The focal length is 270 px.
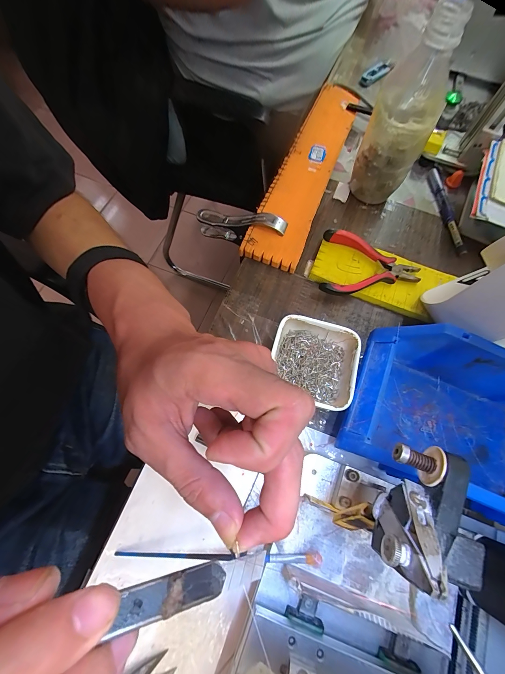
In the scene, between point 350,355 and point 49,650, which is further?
point 350,355

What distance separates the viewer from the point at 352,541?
0.199 meters

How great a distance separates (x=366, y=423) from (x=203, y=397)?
0.165 m

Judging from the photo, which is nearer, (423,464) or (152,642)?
(423,464)

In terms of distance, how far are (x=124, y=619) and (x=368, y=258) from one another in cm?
33.8

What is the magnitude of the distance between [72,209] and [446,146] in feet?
1.502

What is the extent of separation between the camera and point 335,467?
221 millimetres

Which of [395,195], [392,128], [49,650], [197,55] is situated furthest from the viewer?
[197,55]

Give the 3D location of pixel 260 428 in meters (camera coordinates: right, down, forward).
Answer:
(0.003, 0.033, 0.093)

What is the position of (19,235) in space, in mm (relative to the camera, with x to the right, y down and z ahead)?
(-217, -92, 270)

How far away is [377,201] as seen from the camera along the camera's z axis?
0.355 metres

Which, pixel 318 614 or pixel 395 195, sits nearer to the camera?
pixel 318 614

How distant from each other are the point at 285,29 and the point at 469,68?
301 mm

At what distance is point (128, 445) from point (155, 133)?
25.68 inches

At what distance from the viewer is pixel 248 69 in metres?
0.499

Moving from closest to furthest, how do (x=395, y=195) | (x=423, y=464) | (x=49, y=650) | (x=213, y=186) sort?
(x=49, y=650), (x=423, y=464), (x=395, y=195), (x=213, y=186)

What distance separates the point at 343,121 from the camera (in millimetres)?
406

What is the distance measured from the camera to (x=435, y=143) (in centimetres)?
35.7

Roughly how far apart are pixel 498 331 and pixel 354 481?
0.168m

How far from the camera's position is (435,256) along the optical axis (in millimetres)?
337

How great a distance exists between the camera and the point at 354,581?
188mm

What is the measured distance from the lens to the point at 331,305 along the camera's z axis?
301mm

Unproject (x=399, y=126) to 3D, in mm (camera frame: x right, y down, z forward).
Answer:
(144, -203, 268)
